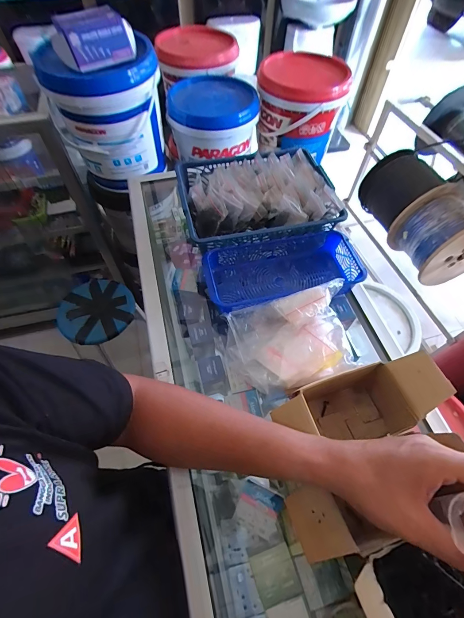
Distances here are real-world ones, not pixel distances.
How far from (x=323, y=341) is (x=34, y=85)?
2399 mm

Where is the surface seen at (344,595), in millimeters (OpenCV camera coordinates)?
(161, 410, 434)

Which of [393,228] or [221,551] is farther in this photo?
[393,228]

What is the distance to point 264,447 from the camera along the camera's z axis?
1.019 feet

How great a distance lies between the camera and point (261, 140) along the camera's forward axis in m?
1.113

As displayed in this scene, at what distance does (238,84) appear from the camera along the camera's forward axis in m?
1.077

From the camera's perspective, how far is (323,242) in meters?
0.591

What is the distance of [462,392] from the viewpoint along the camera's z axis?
4.159 ft

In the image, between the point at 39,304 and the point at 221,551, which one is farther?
the point at 39,304

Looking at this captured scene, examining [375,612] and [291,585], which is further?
[291,585]

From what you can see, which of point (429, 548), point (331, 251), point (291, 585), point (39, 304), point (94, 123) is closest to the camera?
point (429, 548)

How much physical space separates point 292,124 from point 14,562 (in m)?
1.185

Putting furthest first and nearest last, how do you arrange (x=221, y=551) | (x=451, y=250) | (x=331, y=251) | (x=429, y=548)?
(x=451, y=250), (x=221, y=551), (x=331, y=251), (x=429, y=548)

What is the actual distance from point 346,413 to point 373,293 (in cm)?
67.4

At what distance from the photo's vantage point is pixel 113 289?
133.1 centimetres

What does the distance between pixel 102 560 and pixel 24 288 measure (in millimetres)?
1687

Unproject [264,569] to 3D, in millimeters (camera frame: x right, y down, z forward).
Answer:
(47, 379, 441)

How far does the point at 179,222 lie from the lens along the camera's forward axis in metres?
0.788

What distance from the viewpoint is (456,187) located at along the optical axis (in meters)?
1.249

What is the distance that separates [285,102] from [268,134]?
0.362 ft

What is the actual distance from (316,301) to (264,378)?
143 mm

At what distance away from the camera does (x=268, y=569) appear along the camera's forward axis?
441 millimetres

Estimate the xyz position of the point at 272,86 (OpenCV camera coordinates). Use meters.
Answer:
(0.136, -0.737, 1.005)
